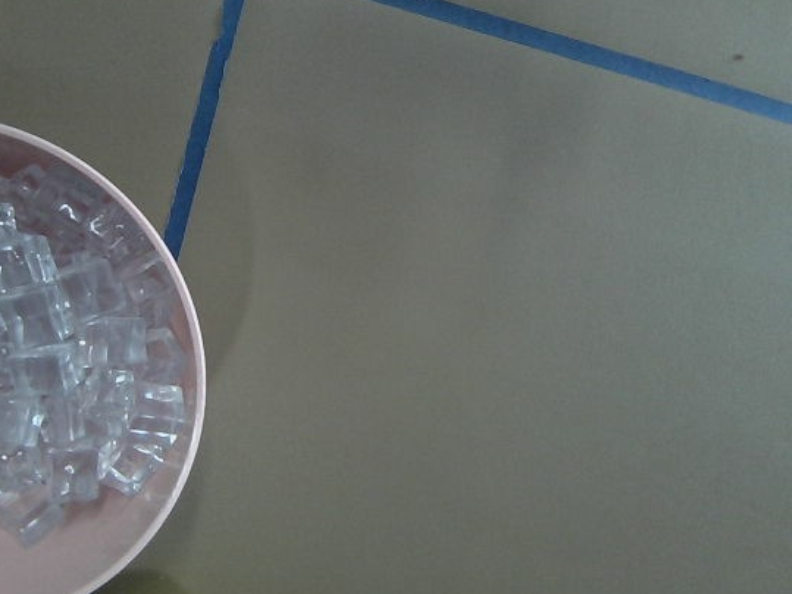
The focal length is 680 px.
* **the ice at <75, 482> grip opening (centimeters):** 2
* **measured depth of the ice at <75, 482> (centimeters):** 31
